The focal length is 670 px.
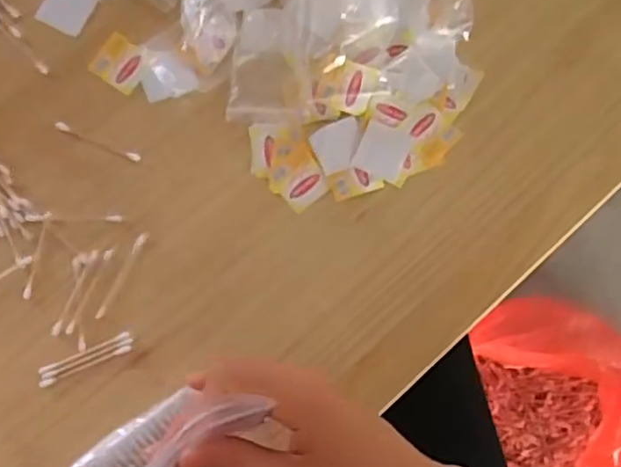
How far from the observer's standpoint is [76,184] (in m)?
0.557

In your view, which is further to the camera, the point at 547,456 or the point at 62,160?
the point at 547,456

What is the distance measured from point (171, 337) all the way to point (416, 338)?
0.192 m

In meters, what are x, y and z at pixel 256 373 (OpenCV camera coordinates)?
(-0.024, 0.064, 0.292)

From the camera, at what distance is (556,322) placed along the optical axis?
877 millimetres

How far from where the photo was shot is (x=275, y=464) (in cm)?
30.0

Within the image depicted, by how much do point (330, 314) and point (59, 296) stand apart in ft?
0.693

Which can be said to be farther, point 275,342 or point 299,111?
point 299,111

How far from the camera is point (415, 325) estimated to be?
1.729 feet

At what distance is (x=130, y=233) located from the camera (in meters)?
0.541

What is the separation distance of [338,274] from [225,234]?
0.314 feet

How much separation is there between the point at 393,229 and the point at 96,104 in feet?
0.864

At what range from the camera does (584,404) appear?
37.05 inches

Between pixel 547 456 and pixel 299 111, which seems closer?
pixel 299 111

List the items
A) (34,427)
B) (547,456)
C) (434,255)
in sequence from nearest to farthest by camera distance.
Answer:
(34,427) < (434,255) < (547,456)

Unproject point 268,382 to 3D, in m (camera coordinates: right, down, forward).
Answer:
(-0.018, 0.068, 0.291)

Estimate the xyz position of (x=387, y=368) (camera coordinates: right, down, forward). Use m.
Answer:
(0.061, 0.109, 0.513)

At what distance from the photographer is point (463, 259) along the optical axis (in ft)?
1.788

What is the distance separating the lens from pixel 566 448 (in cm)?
90.2

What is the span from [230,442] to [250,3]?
0.402 metres

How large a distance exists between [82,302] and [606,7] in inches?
20.12

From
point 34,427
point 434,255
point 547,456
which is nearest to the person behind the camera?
point 34,427

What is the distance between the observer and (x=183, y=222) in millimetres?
542
